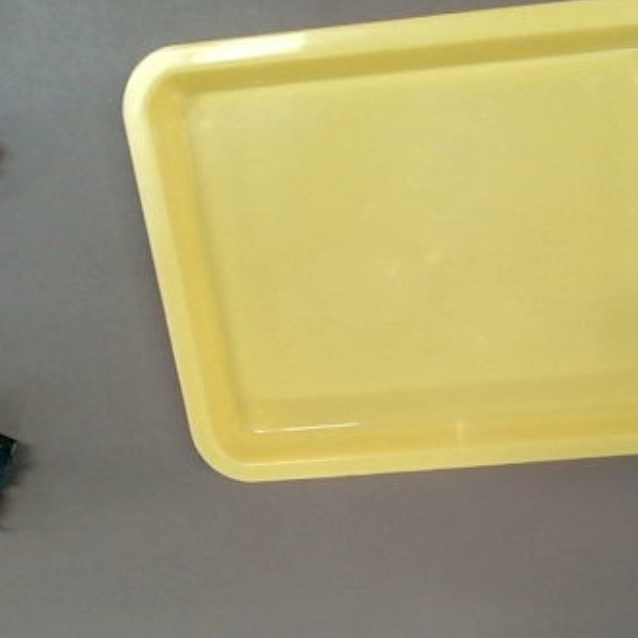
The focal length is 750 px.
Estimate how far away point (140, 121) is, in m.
0.419
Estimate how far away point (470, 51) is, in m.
0.422
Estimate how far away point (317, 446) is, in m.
0.504
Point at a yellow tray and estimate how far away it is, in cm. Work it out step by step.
Position in the image: (435, 229)
Edge pixels: (417, 20), (459, 465)
Size in the image = sqrt((459 - 417)**2 + (465 - 20)**2) = 447 px
Actual size ~ 26.6 cm
Depth = focal length * actual size / size in the image = 750 * 26.6 / 447 = 44.6 cm
